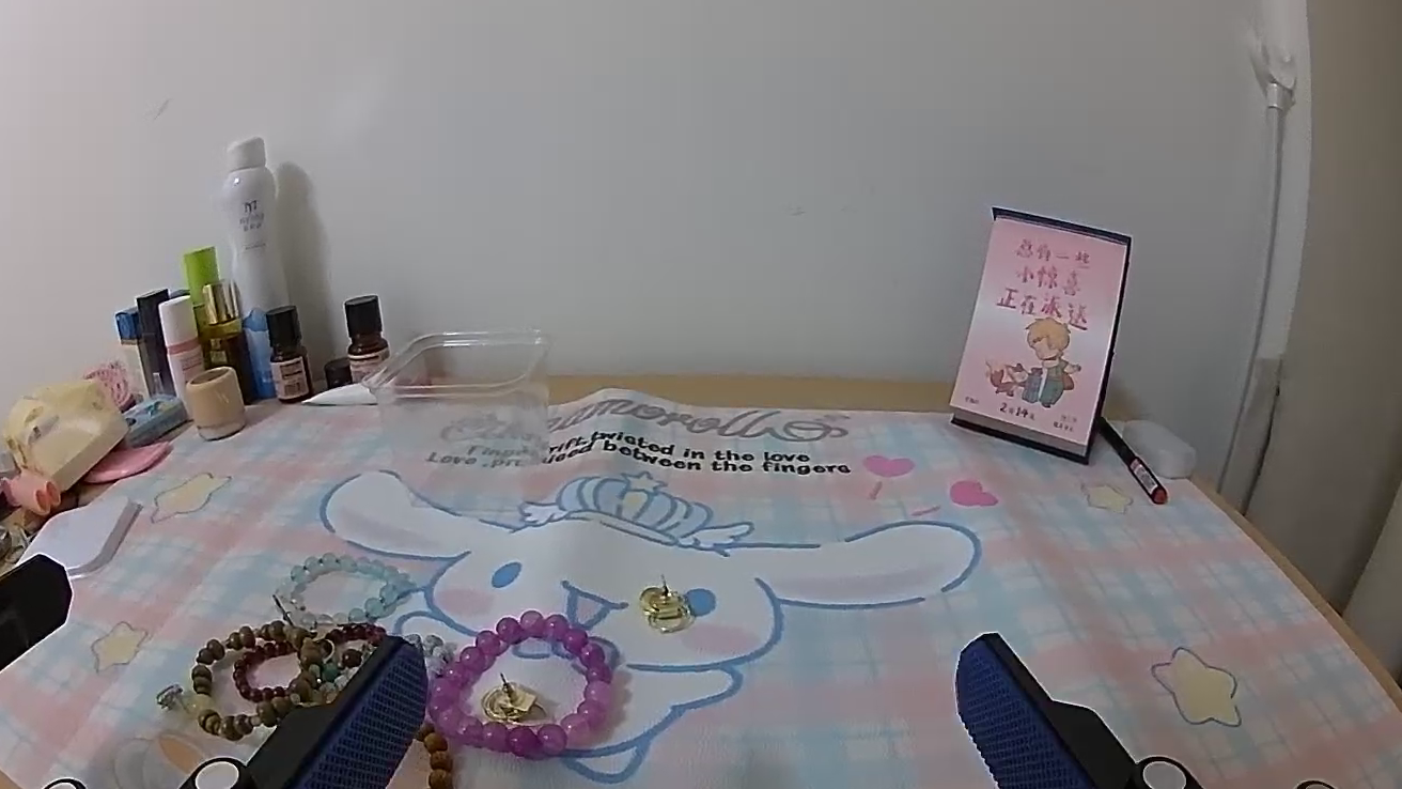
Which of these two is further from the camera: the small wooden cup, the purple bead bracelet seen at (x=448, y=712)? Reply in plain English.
The small wooden cup is the more distant one.
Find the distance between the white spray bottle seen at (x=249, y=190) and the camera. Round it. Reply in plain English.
Its depth is about 44 cm.
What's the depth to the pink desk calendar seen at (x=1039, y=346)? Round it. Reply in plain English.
The camera is 39 cm from the pink desk calendar seen at (x=1039, y=346).
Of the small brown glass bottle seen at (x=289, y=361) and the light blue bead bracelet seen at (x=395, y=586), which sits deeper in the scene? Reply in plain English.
The small brown glass bottle, by depth.
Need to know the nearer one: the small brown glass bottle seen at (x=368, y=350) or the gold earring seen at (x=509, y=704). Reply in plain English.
The gold earring is closer.
